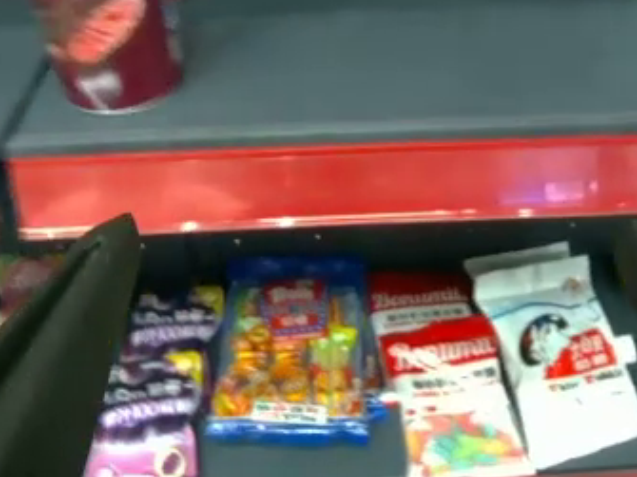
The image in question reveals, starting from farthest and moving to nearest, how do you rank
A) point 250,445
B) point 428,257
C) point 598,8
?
point 428,257 > point 250,445 > point 598,8

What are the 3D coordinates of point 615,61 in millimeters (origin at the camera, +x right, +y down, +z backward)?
(170, -101, -357)

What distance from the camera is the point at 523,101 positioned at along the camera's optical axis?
0.33 m

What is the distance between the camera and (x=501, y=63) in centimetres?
35.7

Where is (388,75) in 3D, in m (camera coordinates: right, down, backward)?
(0.039, -0.090, -0.350)

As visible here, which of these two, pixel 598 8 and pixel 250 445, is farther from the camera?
pixel 250 445

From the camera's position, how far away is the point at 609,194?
316 mm

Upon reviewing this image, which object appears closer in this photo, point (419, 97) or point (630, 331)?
point (419, 97)

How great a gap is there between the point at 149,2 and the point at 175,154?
73 mm

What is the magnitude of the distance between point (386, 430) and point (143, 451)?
0.24m

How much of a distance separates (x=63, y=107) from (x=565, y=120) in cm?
25.9

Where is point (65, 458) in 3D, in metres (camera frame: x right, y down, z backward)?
(-0.037, 0.032, -0.090)

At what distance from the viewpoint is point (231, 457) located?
24.00 inches

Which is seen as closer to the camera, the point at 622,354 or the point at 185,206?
the point at 185,206

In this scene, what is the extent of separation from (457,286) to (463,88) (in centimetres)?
42.6

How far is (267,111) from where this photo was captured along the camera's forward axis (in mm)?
324

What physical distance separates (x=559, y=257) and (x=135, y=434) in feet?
1.68

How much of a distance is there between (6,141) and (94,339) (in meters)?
0.25

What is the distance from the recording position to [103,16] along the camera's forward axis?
0.30 meters

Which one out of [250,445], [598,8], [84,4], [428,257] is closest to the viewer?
[84,4]

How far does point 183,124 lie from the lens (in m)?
0.32

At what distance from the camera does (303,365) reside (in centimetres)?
65.6

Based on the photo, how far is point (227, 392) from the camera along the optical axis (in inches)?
24.93
